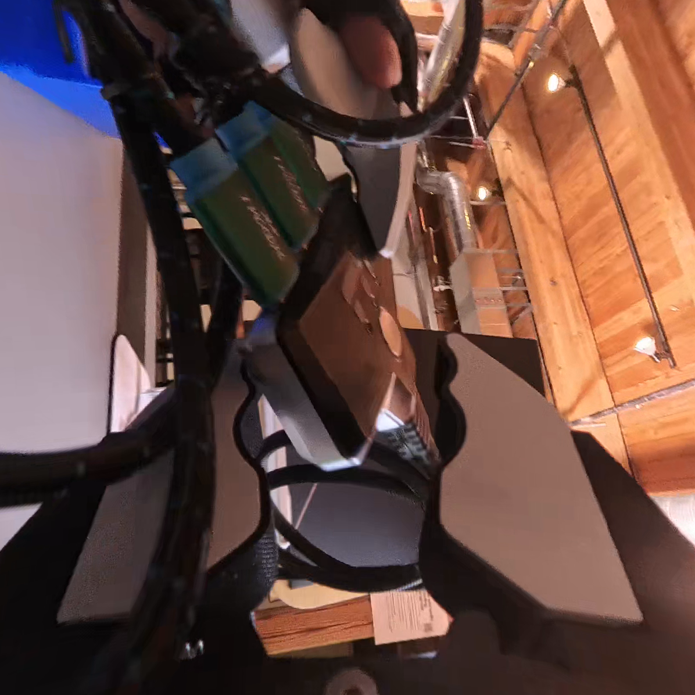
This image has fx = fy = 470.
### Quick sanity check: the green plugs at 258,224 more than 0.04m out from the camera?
yes

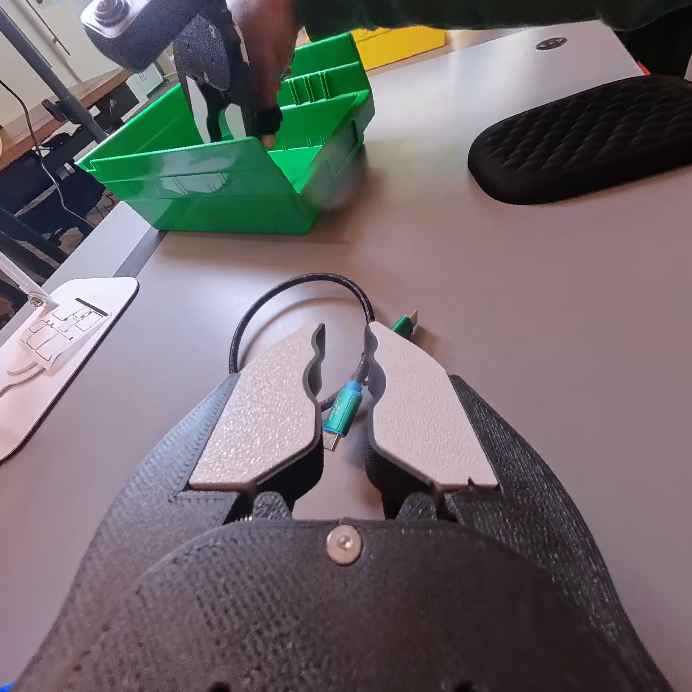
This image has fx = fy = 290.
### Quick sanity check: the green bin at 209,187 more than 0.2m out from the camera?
yes

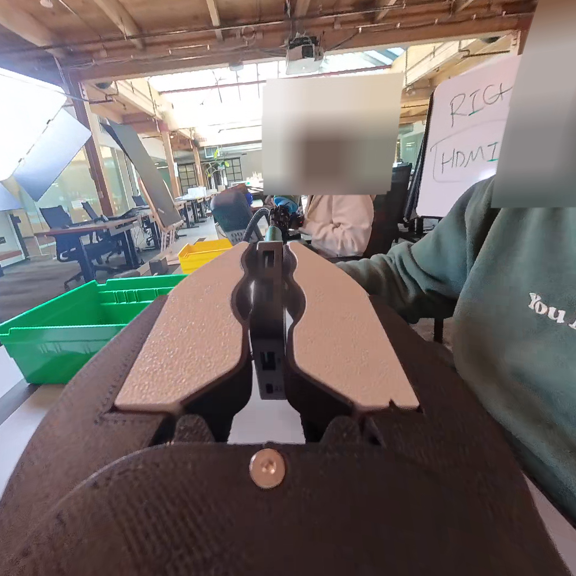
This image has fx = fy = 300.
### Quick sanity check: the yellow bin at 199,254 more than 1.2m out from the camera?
no

